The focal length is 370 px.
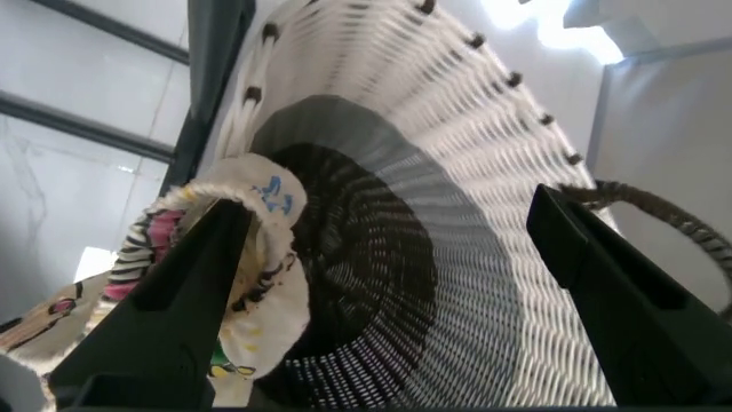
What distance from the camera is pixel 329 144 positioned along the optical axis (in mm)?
454

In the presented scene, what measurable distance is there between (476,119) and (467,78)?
0.131 ft

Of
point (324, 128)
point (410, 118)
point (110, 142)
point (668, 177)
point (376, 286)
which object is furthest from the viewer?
point (668, 177)

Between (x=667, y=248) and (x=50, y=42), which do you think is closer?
(x=50, y=42)

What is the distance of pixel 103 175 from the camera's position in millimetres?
506

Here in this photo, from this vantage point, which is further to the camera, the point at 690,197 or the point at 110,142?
the point at 690,197

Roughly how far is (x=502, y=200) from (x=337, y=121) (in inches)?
7.05

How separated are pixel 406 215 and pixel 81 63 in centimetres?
47.8

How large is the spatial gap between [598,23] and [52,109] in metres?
1.074

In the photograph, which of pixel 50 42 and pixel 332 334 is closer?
pixel 50 42

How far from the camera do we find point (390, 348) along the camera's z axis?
1.947ft

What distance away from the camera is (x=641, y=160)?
83.5cm

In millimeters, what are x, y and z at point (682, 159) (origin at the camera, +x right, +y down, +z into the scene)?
(676, -102, 772)

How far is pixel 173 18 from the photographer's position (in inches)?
20.37

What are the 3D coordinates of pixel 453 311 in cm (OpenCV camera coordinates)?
(12.3, 14.3, 50.7)

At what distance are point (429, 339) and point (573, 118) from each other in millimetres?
689

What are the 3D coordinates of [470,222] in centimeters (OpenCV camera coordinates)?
(11.7, 1.7, 40.7)

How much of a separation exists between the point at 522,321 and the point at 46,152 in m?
0.628

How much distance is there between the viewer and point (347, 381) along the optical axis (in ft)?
1.936

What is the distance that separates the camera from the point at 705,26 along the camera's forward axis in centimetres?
75.3

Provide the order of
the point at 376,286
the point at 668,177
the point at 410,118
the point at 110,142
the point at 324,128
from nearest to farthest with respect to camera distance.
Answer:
the point at 410,118
the point at 324,128
the point at 110,142
the point at 376,286
the point at 668,177

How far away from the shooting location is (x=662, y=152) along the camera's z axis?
80.4cm

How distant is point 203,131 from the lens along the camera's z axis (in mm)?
535
